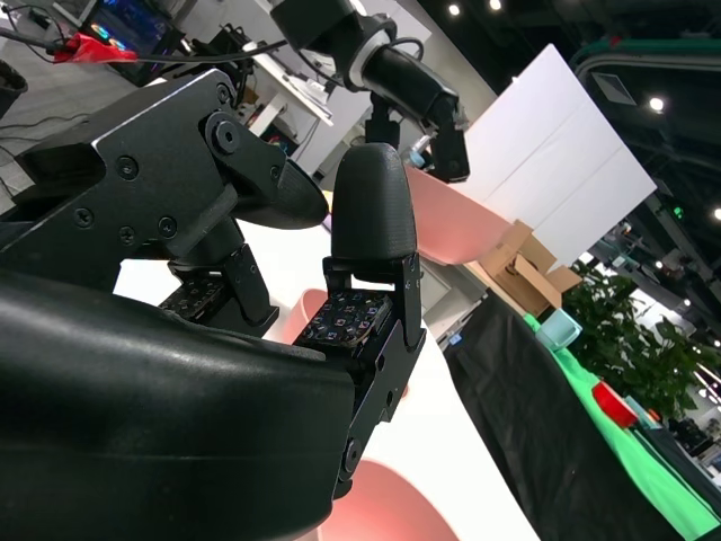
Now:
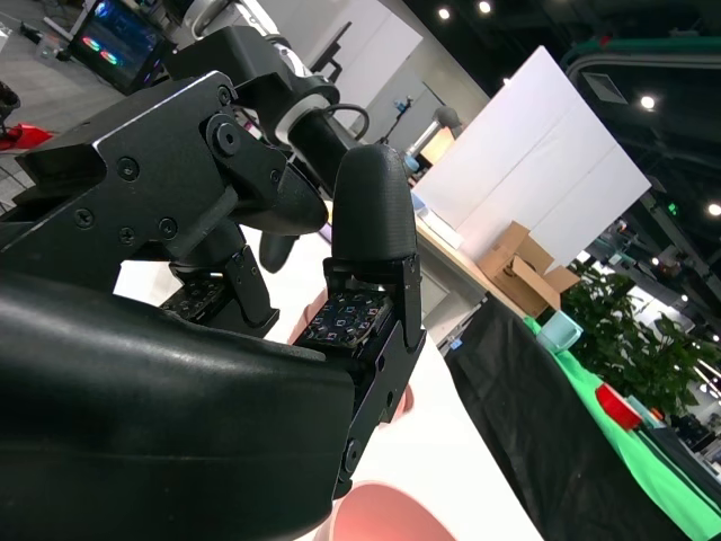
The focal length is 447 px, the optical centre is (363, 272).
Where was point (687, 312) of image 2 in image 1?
[689, 317]
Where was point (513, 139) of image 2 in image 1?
[519, 137]
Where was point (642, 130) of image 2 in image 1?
[650, 132]
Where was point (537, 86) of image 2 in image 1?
[545, 84]
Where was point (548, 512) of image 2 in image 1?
[541, 507]
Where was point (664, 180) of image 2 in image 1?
[670, 183]
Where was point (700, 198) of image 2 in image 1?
[706, 203]
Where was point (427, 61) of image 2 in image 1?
[436, 57]
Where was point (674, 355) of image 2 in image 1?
[674, 359]
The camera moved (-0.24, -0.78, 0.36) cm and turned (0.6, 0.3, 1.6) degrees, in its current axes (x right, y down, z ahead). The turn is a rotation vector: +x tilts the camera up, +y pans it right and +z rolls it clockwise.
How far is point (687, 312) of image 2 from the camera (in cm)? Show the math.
Match in image 1: (689, 317)
Lens distortion: small
Corrected for the turn = (689, 317) rotated by (-0.6, -0.3, -1.6) degrees = (687, 312)
Disparity in x = 687 - 687 = 0 px, too small to triangulate
Depth: about 512.4 cm
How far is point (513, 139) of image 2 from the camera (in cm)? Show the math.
Match in image 1: (519, 137)
Lens distortion: small
Corrected for the turn = (519, 137) rotated by (-0.6, -0.3, -1.6) degrees = (512, 138)
Disparity in x = 512 - 513 = -1 px, too small to triangulate
Depth: about 223.9 cm
